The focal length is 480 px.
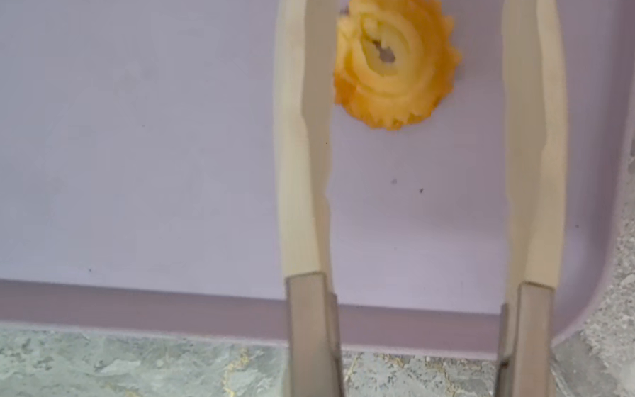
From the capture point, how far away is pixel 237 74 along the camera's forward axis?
166 mm

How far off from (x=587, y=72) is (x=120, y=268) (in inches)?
6.48

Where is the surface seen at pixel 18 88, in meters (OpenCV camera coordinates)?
(-0.089, -0.030, 0.180)

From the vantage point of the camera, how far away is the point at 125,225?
0.177 m

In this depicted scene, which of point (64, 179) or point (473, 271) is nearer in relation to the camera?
point (473, 271)

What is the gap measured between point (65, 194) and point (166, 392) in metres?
0.070

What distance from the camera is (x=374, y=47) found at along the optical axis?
0.476 ft

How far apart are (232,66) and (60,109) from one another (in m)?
0.056

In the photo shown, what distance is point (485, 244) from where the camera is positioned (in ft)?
0.502

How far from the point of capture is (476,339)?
148 mm

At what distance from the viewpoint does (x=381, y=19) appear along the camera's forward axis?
0.471ft

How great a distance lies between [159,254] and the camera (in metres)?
0.174

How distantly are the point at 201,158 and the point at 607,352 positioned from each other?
0.154m

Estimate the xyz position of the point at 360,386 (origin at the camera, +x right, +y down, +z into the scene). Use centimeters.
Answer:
(1.6, 6.4, 16.7)

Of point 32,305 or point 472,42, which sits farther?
point 32,305

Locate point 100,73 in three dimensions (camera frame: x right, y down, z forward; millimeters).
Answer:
(-64, -34, 174)

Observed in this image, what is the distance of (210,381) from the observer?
178 mm

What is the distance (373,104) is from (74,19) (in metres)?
0.095

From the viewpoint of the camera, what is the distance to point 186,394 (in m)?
0.179

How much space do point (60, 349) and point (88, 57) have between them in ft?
0.305

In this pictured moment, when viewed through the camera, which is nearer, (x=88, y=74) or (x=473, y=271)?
(x=473, y=271)
